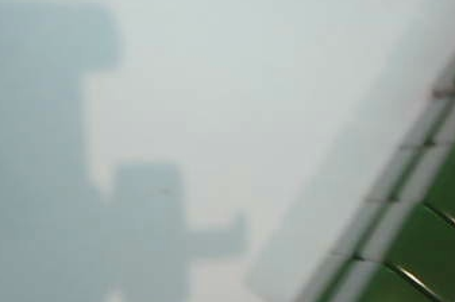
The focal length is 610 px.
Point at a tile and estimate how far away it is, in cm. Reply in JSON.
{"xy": [411, 239], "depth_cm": 27.3}
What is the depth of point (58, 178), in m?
0.27
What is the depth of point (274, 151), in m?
0.30
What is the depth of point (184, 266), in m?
0.29
